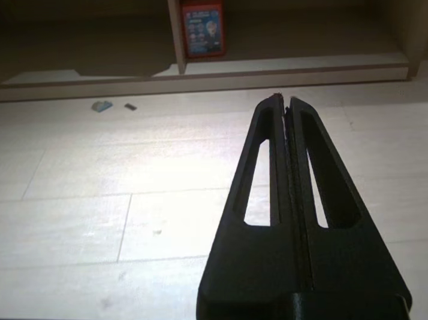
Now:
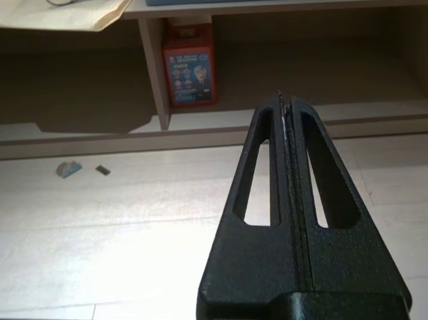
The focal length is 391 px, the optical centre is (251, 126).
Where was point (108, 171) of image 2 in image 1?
[135, 107]
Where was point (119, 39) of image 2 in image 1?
[138, 5]
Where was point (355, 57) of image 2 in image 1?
[342, 21]
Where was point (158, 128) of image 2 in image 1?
[176, 72]
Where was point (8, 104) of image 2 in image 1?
[49, 56]
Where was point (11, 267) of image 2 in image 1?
[62, 170]
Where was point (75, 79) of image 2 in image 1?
[104, 38]
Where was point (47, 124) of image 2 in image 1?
[84, 69]
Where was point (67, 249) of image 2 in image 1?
[106, 159]
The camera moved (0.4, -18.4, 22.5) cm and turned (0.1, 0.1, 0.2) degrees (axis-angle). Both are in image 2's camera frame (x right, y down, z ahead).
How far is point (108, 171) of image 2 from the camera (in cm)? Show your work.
In image 1: (135, 107)
Lens distortion: small
Corrected for the turn = (135, 107) rotated by (-0.1, -0.1, -0.2) degrees = (134, 108)
Parallax in y = 108 - 171 = -63 px
Pixels from centre = 108 - 126 = -18 px
Depth = (focal length × move down - pixels from centre × move ahead) / parallax = (391 × (-18.4) - (-18) × 22.5) / (-63) = (-7194.4 - (-405)) / (-63) = -6789.4 / (-63) = 107.8 cm
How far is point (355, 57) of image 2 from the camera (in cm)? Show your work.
In image 1: (342, 21)
Lens distortion: small
Corrected for the turn = (342, 21) rotated by (-0.1, -0.1, -0.2) degrees = (341, 21)
Parallax in y = 21 - 57 = -36 px
Pixels from centre = 21 - 126 = -105 px
Depth = (focal length × move down - pixels from centre × move ahead) / parallax = (391 × (-18.4) - (-105) × 22.5) / (-36) = (-7194.4 - (-2362.5)) / (-36) = -4831.9 / (-36) = 134.2 cm
